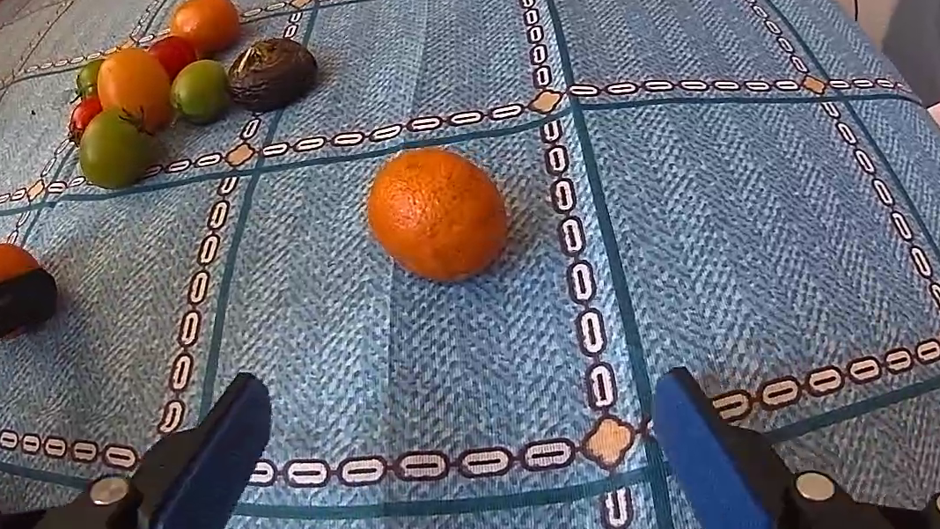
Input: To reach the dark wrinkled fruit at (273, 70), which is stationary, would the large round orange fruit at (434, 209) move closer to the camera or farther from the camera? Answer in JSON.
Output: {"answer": "farther"}
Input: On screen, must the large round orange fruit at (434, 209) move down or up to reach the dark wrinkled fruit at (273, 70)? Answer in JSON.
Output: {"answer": "up"}
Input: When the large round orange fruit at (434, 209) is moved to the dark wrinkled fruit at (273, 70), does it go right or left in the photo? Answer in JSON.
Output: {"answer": "left"}
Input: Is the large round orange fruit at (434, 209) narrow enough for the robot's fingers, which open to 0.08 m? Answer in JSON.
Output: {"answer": true}
